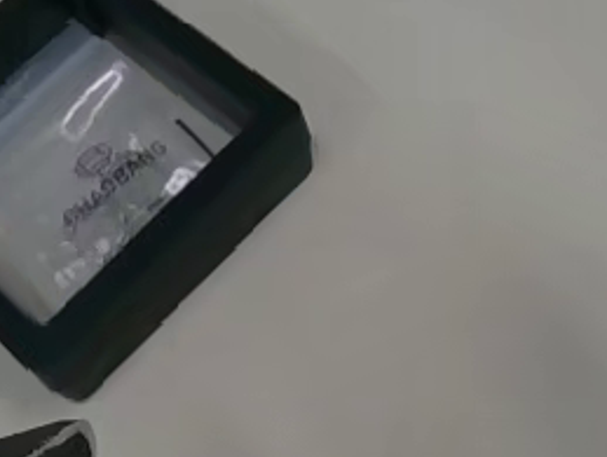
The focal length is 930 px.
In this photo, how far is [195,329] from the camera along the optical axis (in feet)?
0.600

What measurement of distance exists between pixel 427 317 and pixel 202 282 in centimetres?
4.6

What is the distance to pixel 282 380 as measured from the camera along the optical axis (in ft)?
0.574

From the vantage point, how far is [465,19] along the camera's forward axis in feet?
0.674

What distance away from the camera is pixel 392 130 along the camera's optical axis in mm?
197

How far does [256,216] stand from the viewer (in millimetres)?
188

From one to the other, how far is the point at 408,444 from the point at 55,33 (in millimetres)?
116

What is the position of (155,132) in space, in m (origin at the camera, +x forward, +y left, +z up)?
(0.195, 0.030, 0.019)

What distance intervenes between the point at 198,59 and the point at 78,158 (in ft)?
0.111

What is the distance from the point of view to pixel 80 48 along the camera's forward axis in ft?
0.677

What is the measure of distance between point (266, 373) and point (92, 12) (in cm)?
8.6

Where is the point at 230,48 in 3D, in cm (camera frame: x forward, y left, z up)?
(21.3, 1.6, 3.9)

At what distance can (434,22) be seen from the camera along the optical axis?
206 mm

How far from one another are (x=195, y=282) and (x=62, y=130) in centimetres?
4.6

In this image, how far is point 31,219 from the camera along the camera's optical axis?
0.643 feet

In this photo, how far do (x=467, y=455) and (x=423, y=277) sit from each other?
0.037 m

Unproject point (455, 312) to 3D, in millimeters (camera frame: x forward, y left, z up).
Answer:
(175, -29, -16)

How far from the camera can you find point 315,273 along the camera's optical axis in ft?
0.605
